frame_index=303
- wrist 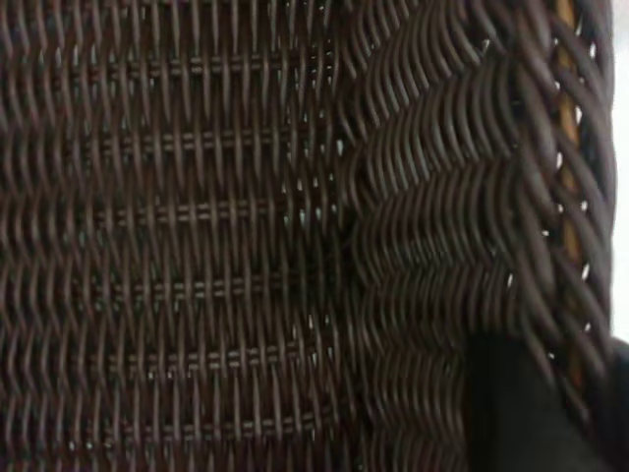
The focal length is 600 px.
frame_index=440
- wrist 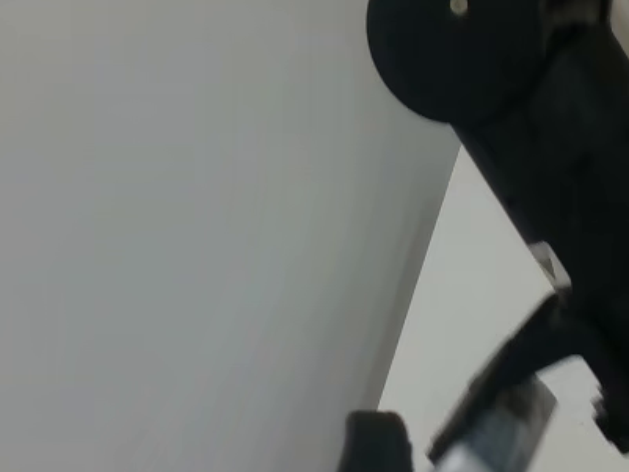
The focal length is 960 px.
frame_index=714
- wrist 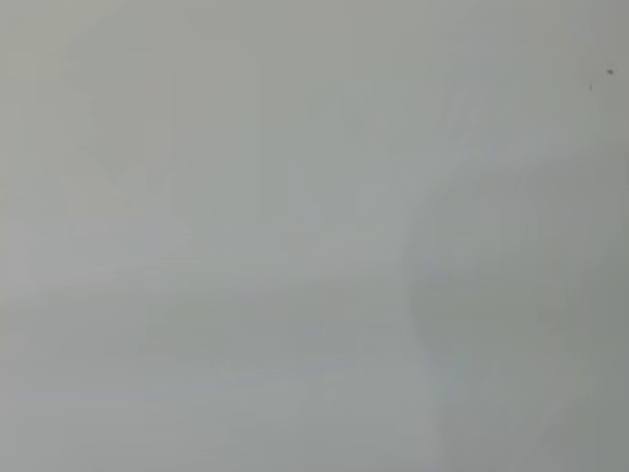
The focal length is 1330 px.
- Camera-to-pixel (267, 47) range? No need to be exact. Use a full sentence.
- The distance from the camera to pixel (267, 47) is 54 centimetres.
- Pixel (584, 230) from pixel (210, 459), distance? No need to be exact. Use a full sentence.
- The estimated distance from pixel (210, 459) to pixel (584, 230) is 16 centimetres.
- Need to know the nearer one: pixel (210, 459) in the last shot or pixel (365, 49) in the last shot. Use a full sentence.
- The nearer to the camera, of pixel (210, 459) in the last shot and pixel (365, 49) in the last shot, is pixel (210, 459) in the last shot.
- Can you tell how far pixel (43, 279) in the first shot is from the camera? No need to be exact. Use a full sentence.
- The estimated depth of pixel (43, 279) in the first shot from the camera is 21 centimetres.
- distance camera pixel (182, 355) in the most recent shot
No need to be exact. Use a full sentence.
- The depth of pixel (182, 355) in the most recent shot is 46 centimetres.
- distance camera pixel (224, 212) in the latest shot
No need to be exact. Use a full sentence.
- The scene depth at pixel (224, 212) in the latest shot is 50 centimetres.
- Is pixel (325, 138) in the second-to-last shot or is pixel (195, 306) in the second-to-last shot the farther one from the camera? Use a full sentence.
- Comparing pixel (325, 138) in the second-to-last shot with pixel (195, 306) in the second-to-last shot, the object at greater depth is pixel (325, 138) in the second-to-last shot.
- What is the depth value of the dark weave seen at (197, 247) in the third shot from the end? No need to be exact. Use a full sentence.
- From where the picture was taken, the dark weave seen at (197, 247) in the third shot from the end is about 21 centimetres away.
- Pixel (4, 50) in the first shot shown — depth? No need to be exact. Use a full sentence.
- Measured from the camera, pixel (4, 50) in the first shot shown is 21 centimetres away.
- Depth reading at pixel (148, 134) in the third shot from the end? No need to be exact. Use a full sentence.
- The z-distance from the camera to pixel (148, 134) in the third shot from the end is 21 centimetres.
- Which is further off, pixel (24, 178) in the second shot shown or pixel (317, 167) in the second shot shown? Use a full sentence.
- Ranking pixel (24, 178) in the second shot shown and pixel (317, 167) in the second shot shown by depth, the farther comes out as pixel (317, 167) in the second shot shown.
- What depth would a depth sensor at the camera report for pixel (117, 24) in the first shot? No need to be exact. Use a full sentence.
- The camera sees pixel (117, 24) in the first shot at a depth of 22 centimetres.
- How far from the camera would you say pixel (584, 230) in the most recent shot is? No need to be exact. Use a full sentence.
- From the lens, pixel (584, 230) in the most recent shot is about 48 centimetres away.
